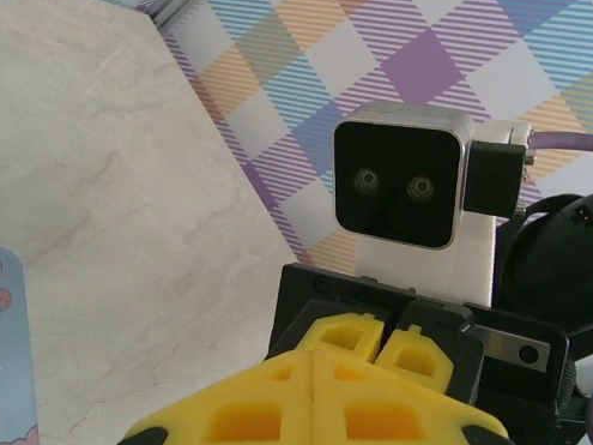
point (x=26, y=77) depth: 46.7cm.
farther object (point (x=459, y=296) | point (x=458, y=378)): Point (x=459, y=296).
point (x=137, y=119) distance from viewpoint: 57.9cm.
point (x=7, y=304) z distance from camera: 26.4cm.
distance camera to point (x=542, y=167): 63.8cm.
